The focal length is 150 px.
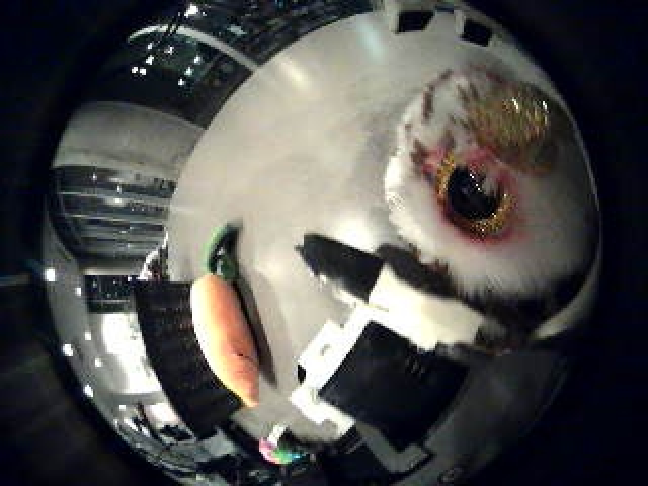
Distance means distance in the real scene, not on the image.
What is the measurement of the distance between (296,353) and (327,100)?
0.810 ft

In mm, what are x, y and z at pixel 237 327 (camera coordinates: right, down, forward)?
(-82, 86, 125)

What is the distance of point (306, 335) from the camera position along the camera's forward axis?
0.12 meters

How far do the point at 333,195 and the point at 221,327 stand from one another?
0.15m

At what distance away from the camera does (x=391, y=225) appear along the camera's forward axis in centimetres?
9.0

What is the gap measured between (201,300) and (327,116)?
0.21 metres

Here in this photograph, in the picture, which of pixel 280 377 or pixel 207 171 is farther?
pixel 207 171

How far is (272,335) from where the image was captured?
0.449ft

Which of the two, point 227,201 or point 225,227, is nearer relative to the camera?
point 225,227

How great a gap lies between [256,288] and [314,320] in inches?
2.94

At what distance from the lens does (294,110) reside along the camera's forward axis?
13.8cm

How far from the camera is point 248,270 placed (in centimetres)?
15.8

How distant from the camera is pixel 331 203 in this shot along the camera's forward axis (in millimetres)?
112

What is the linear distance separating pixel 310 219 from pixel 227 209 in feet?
0.46

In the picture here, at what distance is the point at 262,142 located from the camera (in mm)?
160

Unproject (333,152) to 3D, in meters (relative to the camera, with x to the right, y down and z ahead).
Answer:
(0.009, -0.070, 0.113)

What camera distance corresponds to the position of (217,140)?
0.24 metres

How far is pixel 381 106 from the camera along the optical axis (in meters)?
0.09

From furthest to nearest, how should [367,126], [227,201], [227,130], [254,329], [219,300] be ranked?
[227,130] > [227,201] > [254,329] > [219,300] > [367,126]

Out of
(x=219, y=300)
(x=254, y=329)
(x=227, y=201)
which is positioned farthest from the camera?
(x=227, y=201)

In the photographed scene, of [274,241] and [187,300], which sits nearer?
[274,241]

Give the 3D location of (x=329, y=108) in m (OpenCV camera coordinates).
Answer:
(0.007, -0.125, 0.117)

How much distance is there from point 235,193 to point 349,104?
0.17 m
